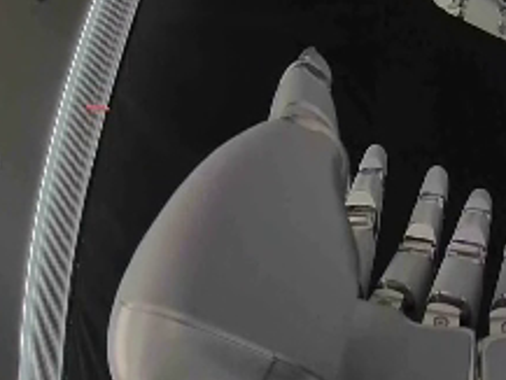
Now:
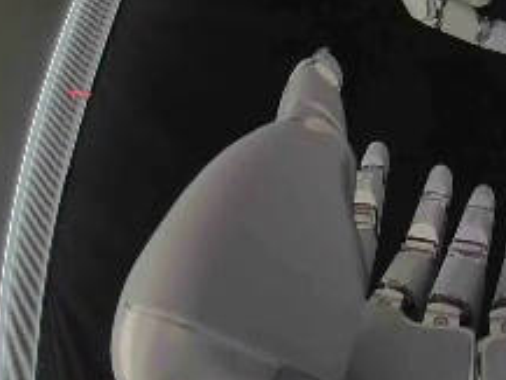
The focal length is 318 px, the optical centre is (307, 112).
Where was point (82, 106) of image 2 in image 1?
[101, 119]
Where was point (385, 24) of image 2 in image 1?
[400, 19]
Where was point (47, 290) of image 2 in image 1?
[71, 303]
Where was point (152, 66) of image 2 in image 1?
[168, 77]
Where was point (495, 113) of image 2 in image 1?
out of view
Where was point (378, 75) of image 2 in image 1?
[398, 72]
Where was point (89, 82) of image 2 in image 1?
[106, 96]
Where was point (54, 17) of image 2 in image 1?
[69, 34]
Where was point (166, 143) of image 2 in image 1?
[185, 153]
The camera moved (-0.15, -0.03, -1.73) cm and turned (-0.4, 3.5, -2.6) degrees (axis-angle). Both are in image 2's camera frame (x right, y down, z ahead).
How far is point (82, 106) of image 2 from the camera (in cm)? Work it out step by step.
In image 1: (101, 119)
Lens distortion: too large to triangulate
Estimated depth ≈ 122.3 cm
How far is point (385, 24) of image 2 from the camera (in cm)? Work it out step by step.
In image 1: (400, 19)
Lens distortion: too large to triangulate
Estimated depth ≈ 71.9 cm
